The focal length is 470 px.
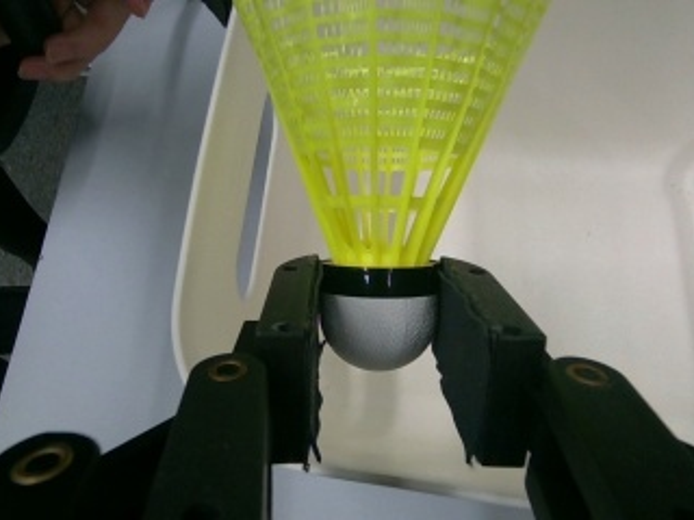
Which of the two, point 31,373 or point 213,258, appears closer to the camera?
point 213,258

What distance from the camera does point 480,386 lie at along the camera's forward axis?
0.076 m

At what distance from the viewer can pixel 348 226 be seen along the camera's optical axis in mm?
89

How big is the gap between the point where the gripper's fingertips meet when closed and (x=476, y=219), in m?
0.177

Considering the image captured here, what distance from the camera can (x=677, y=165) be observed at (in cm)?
27.5

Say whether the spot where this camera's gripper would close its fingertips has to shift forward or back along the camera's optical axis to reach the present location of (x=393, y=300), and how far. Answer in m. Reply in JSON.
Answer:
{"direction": "back", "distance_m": 0.022}

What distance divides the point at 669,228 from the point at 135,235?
30.8 cm

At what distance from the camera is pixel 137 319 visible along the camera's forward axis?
0.264 meters

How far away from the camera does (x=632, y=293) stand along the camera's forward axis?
10.12 inches

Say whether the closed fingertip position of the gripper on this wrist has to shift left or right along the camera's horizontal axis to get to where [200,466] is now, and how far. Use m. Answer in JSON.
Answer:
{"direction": "left", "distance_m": 0.021}

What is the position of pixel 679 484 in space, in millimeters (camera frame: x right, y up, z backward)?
(34, -23, -49)

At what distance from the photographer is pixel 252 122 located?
0.155 m

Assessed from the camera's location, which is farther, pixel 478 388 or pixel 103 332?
pixel 103 332

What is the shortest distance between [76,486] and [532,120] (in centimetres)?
27.1

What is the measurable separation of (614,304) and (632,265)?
1.00 inches

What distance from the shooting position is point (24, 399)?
0.826ft

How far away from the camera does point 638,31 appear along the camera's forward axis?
0.680 ft

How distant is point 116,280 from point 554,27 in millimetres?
261

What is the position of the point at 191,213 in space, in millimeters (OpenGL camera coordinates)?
(-39, 12, -117)

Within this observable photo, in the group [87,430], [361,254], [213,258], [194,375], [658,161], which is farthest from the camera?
[658,161]

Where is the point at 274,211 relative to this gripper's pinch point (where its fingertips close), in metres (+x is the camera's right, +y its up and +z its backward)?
(-0.034, 0.026, -0.075)

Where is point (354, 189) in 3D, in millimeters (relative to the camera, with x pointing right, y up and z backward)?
(1, 13, -90)

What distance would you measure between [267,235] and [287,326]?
112mm

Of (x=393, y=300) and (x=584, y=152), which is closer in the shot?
(x=393, y=300)

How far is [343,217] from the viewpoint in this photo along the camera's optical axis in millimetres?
89

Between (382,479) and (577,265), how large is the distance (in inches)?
8.20

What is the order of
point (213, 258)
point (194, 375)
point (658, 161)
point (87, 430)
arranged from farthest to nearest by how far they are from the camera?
1. point (658, 161)
2. point (87, 430)
3. point (213, 258)
4. point (194, 375)
